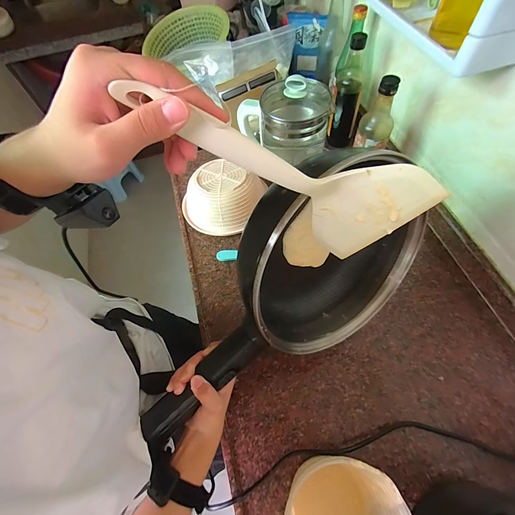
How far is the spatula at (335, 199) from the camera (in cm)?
21.9
